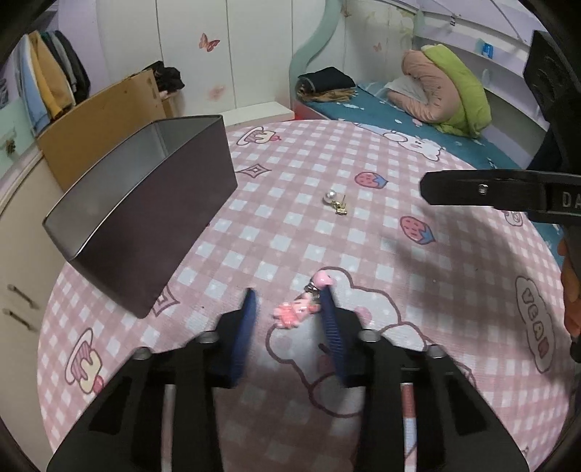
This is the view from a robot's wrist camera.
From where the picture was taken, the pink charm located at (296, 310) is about 123 millimetres away.
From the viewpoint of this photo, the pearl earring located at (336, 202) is 174 millimetres away.
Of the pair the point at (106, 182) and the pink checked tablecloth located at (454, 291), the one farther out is the point at (106, 182).
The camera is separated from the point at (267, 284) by 135 millimetres.
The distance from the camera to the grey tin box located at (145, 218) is 107 millimetres.
